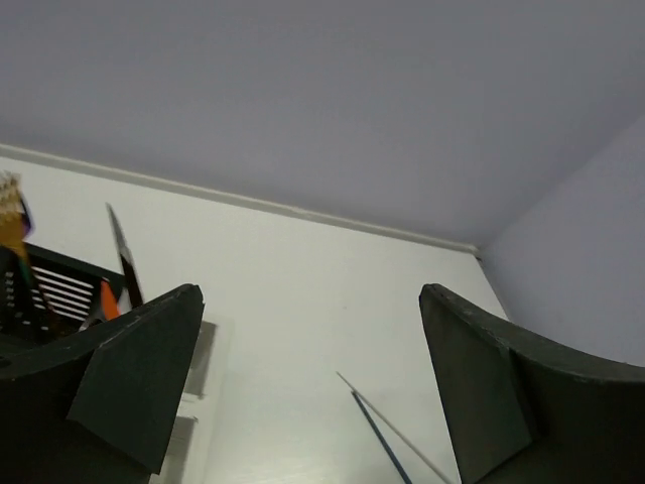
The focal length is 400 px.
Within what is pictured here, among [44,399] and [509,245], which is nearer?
[44,399]

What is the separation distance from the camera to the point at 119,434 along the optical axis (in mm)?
90

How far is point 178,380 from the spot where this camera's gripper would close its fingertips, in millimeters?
54

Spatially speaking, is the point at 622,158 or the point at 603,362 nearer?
the point at 603,362

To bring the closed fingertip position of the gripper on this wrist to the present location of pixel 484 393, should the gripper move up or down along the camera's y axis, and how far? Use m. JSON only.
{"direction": "down", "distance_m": 0.018}

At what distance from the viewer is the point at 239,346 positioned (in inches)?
20.67

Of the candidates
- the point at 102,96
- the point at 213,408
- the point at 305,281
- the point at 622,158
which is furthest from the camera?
the point at 622,158

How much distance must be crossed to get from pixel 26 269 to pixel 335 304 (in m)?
0.431

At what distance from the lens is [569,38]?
0.606 m

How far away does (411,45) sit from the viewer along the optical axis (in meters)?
0.564

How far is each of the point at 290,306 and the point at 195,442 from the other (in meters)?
0.314

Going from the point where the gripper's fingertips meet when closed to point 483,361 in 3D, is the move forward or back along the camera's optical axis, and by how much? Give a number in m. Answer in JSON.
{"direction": "back", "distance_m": 0.059}

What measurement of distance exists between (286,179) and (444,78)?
0.317m

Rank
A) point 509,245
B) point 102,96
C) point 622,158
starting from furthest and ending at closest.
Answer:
point 509,245 → point 622,158 → point 102,96

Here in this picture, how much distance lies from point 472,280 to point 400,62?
544 millimetres

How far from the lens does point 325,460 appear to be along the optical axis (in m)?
0.484

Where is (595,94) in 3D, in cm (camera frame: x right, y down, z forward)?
(48.6, -27.7, 70.3)

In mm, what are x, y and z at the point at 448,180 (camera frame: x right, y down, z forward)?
(257, -139, 819)

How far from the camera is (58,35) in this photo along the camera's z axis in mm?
468

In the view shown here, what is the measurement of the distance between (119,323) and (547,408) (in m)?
0.098

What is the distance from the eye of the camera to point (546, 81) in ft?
2.168

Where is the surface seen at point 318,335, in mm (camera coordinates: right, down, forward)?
(-10, 133, 603)

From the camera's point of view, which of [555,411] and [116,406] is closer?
[555,411]

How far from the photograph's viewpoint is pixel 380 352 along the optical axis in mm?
641

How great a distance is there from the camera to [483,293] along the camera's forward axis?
0.909 m

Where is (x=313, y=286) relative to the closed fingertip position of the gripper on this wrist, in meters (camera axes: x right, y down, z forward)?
(-0.013, 0.049, 0.514)

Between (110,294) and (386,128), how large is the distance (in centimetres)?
51.6
